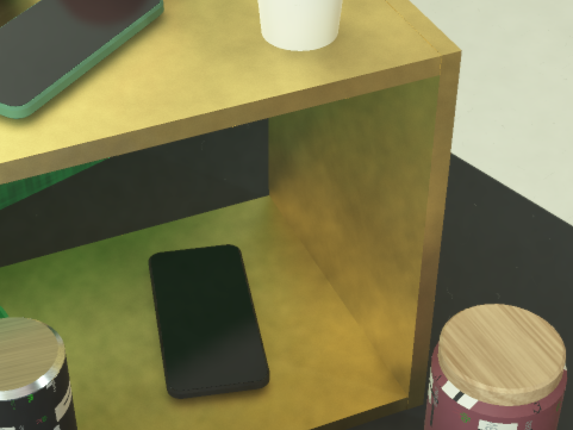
The phone located at x=48, y=47 sits 70.5cm from the camera.
The can located at x=17, y=407 sits 75.8cm from the camera.
The point at x=1, y=376 sits 76.1cm from the camera.
The point at x=312, y=175 sits 96.6cm from the camera.
The point at x=307, y=230 sits 101.0cm from the camera.
